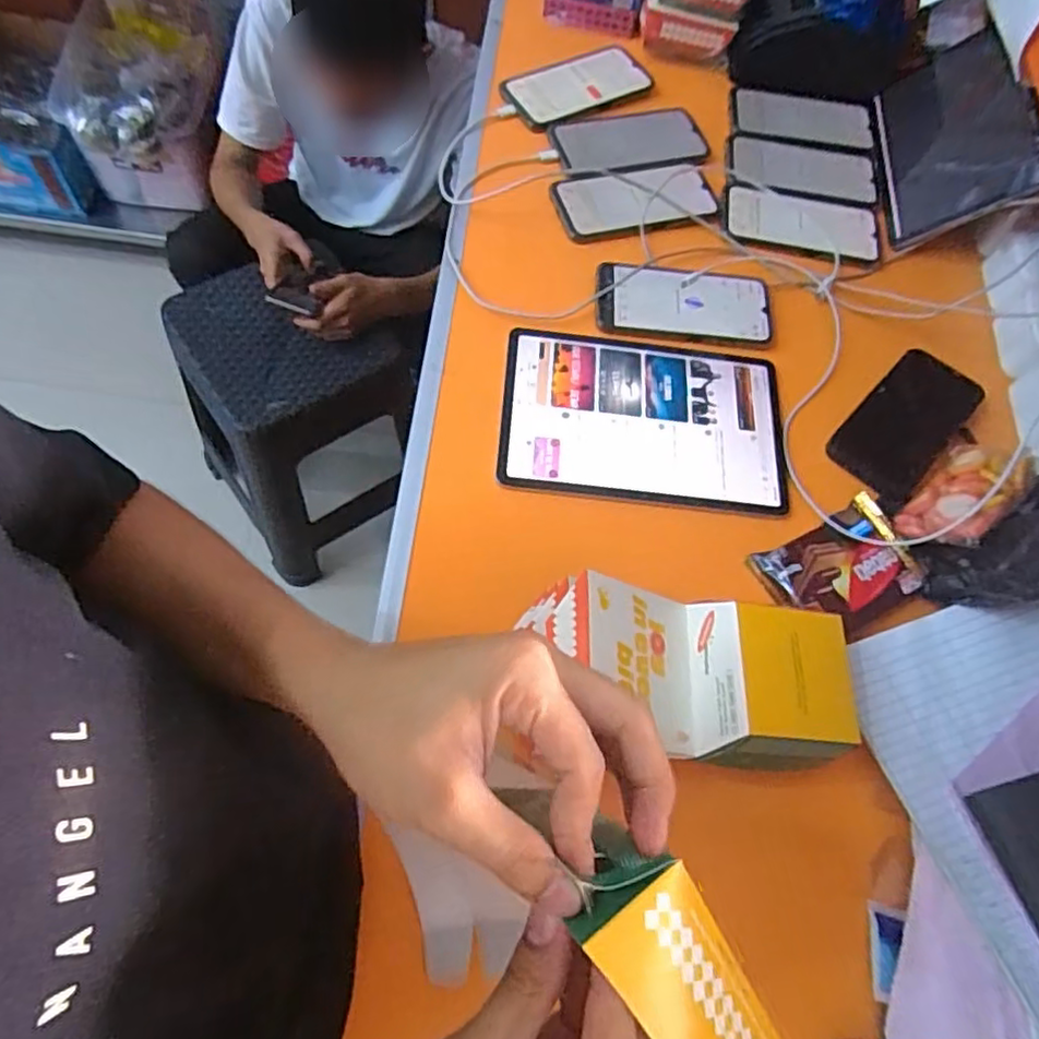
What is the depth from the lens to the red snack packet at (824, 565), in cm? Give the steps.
Edge pixels: (771, 596), (891, 522)
Real size across the view ≈ 11.5 cm
Apparent size = √((891 − 771)² + (596 − 522)²) = 141 px
Focal length ≈ 700 px
Depth = focal length × real size / apparent size = 700 × 11.5 / 141 = 57.1 cm
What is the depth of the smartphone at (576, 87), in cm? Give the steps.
Edge pixels: (513, 109), (643, 67)
Real size across the view ≈ 15.5 cm
Apparent size = √((643 − 513)² + (109 − 67)²) = 137 px
Depth = focal length × real size / apparent size = 700 × 15.5 / 137 = 79.2 cm
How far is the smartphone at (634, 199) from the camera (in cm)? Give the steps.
Edge pixels: (558, 212), (711, 191)
Real size across the view ≈ 16.0 cm
Apparent size = √((711 − 558)² + (212 − 191)²) = 154 px
Depth = focal length × real size / apparent size = 700 × 16.0 / 154 = 72.7 cm
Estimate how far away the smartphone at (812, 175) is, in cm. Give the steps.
Edge pixels: (727, 158), (876, 183)
Real size across the view ≈ 16.8 cm
Apparent size = √((876 − 727)² + (183 − 158)²) = 151 px
Depth = focal length × real size / apparent size = 700 × 16.8 / 151 = 77.9 cm
